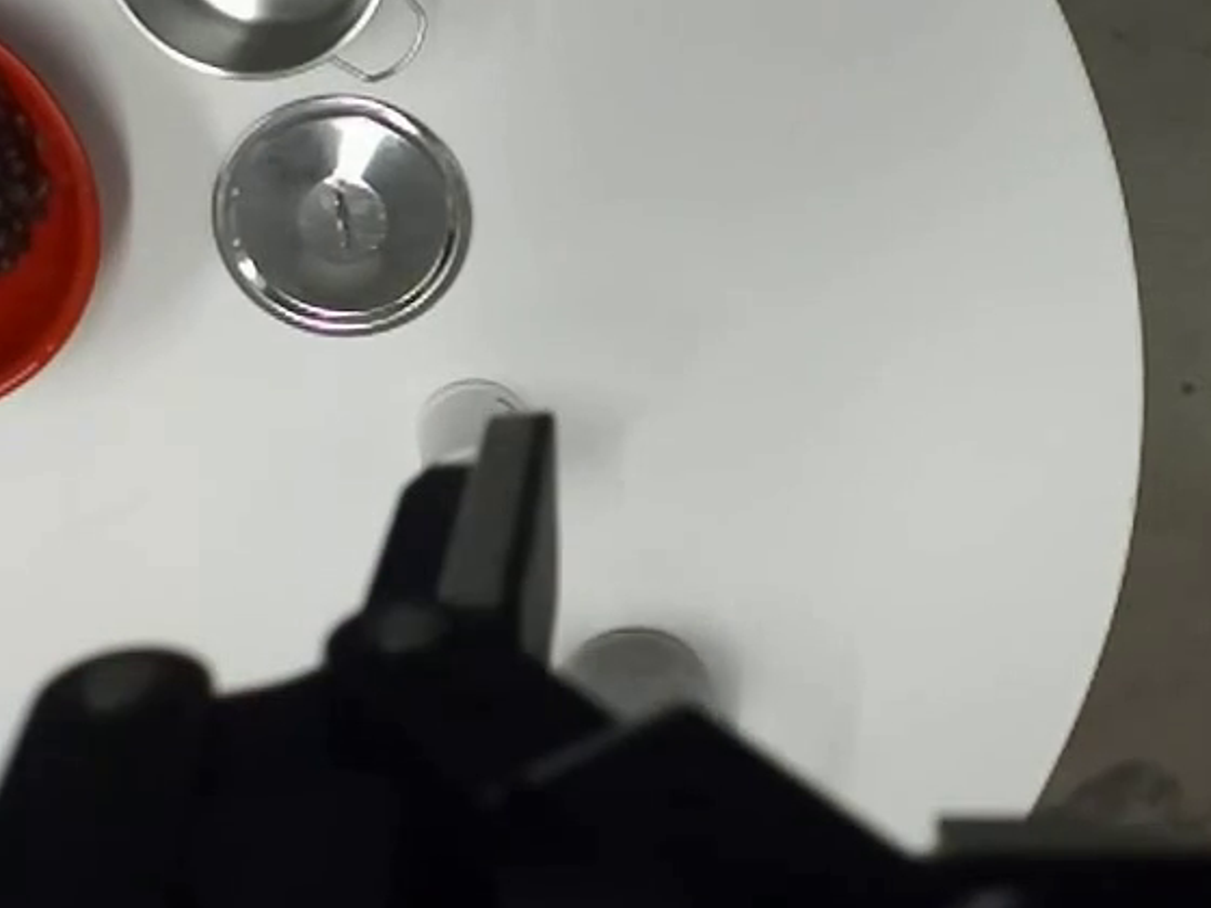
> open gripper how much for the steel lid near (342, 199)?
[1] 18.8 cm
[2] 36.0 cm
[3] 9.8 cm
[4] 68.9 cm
3
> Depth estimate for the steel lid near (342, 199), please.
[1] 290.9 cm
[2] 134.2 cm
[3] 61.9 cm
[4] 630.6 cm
3
